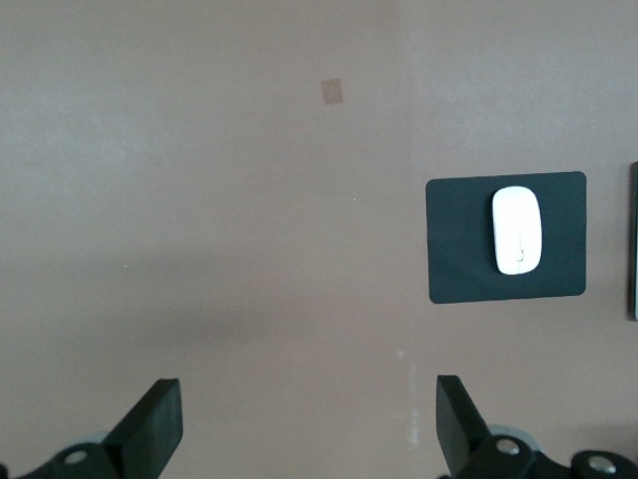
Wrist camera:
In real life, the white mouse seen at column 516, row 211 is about 11 centimetres long.
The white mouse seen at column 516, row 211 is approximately 6 centimetres in width.
